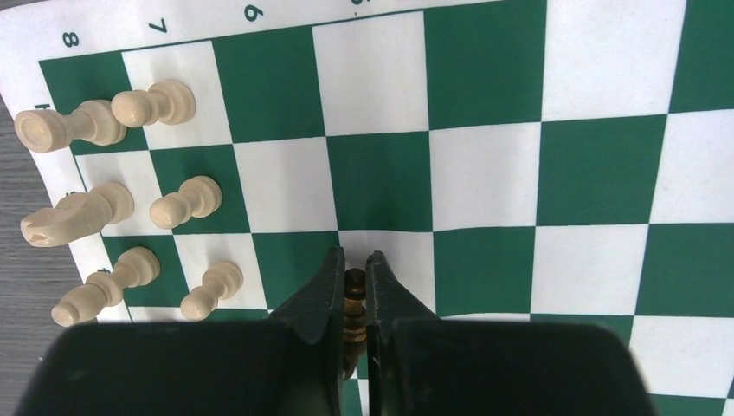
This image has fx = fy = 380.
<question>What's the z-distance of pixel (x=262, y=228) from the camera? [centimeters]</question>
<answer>about 15.3 cm</answer>
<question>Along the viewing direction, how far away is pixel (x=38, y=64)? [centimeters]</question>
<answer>about 14.5 cm</answer>
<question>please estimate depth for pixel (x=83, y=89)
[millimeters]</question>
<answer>about 145 mm</answer>
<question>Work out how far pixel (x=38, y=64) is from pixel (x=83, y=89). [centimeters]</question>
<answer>about 2.0 cm</answer>
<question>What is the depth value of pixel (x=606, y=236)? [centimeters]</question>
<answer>about 13.2 cm</answer>
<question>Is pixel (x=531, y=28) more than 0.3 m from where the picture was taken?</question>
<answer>no</answer>
